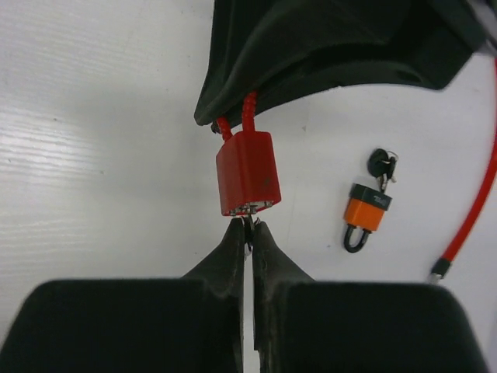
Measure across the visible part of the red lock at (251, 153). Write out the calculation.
True size ≈ 2.7 cm
Edges: (215, 159), (273, 150)
Size in pixels = sqrt((273 - 215)^2 + (159 - 150)^2) = 59 px
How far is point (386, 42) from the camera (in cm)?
7.7
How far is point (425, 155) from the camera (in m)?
0.377
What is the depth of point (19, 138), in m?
0.196
